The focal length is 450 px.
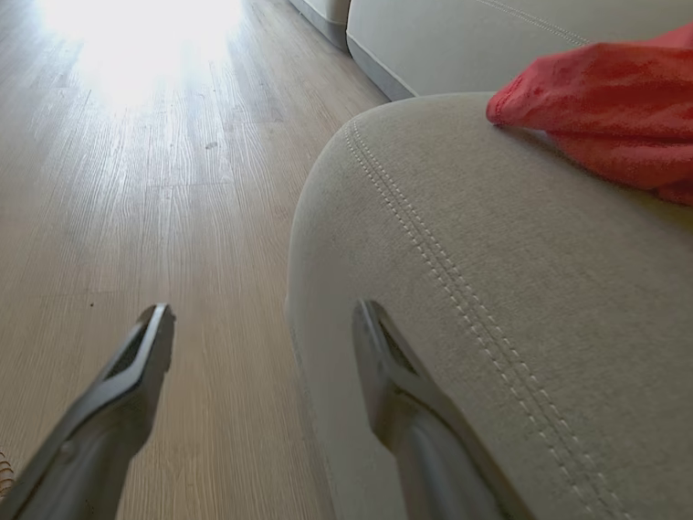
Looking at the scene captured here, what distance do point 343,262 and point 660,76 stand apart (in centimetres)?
18.8

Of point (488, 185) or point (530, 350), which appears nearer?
point (530, 350)

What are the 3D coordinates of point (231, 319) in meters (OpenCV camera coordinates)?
(-0.163, 0.085, 0.627)

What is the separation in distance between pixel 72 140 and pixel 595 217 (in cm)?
107.1

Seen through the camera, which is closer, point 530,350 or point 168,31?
point 530,350

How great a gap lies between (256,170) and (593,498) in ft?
2.836

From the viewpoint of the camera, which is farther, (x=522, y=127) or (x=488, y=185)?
(x=522, y=127)

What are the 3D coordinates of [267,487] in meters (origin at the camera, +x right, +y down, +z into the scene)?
(-0.081, 0.235, 0.467)

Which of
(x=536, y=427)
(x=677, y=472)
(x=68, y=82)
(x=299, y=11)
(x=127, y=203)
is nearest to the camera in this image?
(x=677, y=472)

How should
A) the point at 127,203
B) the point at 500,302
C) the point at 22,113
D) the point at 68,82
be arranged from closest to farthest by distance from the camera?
the point at 500,302 → the point at 127,203 → the point at 22,113 → the point at 68,82

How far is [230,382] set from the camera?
21.69 inches

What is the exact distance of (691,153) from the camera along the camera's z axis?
22.0cm

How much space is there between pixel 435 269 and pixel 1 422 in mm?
521

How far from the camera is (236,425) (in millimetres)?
510

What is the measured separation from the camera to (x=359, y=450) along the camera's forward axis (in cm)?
28.8

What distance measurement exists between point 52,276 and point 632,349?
713mm

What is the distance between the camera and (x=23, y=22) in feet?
5.414

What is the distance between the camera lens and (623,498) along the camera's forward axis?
160 millimetres

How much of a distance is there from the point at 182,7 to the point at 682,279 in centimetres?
235.2

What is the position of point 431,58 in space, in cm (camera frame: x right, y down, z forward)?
(17.7, -42.8, 98.4)

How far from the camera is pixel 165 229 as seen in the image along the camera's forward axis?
2.468ft

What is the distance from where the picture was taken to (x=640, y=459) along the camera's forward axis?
164mm

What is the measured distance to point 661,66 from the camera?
0.771ft
